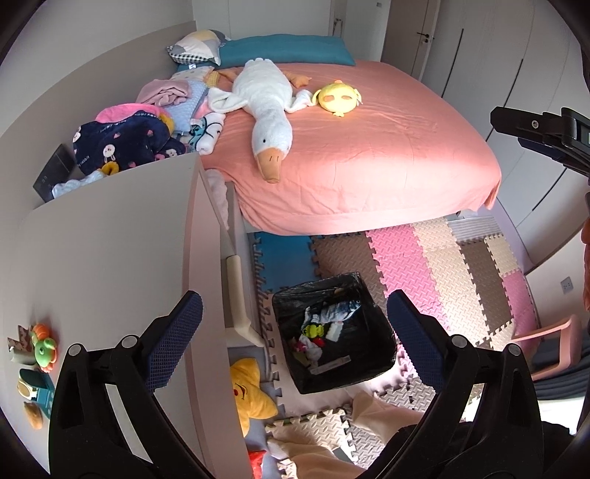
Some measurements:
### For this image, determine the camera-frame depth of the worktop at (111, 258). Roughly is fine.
8in

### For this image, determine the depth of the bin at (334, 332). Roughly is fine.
32in

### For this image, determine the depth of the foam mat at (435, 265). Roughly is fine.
40in

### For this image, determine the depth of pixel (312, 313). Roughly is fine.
34in

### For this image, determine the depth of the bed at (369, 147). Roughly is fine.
31in

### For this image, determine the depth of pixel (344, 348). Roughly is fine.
31in

